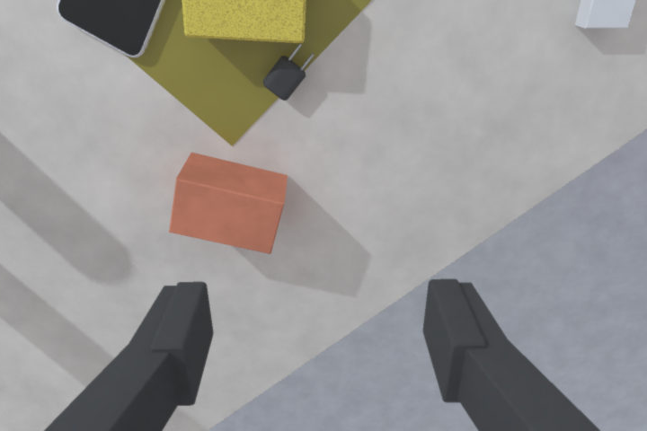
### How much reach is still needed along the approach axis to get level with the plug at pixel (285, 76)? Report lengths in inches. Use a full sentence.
Projected onto the approach axis, the distance from the fingertips to the plug at pixel (285, 76) comes to 12.0 in.

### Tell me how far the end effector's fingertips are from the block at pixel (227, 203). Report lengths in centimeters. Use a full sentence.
The distance from the fingertips to the block at pixel (227, 203) is 29.3 cm.

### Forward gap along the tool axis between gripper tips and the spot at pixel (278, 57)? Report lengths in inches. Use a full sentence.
The approach depth from the fingertips to the spot at pixel (278, 57) is about 12.6 in.

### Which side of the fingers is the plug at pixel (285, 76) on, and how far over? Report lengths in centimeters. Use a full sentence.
The TCP must translate sideways to align with the plug at pixel (285, 76), by 2.5 cm to the left.

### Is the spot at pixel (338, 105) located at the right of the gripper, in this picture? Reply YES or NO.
YES

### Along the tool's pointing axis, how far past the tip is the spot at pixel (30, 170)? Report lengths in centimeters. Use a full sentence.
Along where the gripper points, the separation between its tips and the spot at pixel (30, 170) is 32.5 cm.

